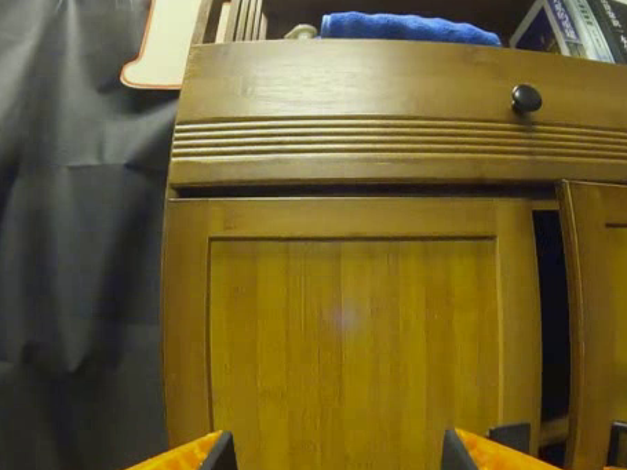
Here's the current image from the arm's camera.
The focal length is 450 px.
Tell me how far into the scene the cabinet near (448, 145) sits, measured from the camera.
A. 19 cm
B. 30 cm
=> B
Depth to the point at (438, 393), please.
A. 27 cm
B. 43 cm
C. 17 cm
=> A
Assess if the point at (438, 48) is at a larger distance from the camera than the point at (404, 400).
A. No
B. Yes
=> B
